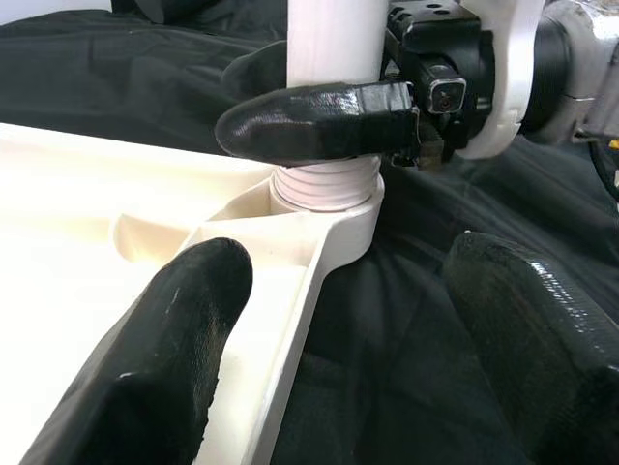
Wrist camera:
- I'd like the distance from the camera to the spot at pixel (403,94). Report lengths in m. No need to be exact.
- 0.14 metres
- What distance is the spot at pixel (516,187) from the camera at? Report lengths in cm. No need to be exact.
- 24 centimetres
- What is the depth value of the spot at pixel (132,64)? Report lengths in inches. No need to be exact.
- 13 inches
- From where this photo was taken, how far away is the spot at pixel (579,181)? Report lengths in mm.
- 237 millimetres
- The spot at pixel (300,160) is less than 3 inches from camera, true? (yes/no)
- No
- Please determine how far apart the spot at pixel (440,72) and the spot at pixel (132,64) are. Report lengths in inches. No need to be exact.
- 12 inches
